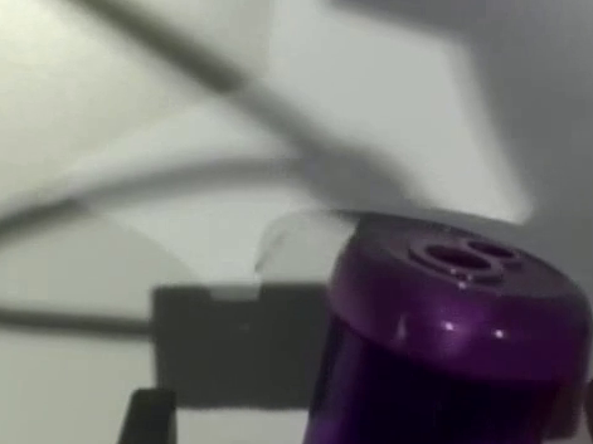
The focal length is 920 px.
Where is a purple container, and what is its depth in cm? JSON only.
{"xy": [418, 440], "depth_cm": 16.0}
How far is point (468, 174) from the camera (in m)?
0.184
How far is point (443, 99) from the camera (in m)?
0.179
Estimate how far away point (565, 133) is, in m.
0.181
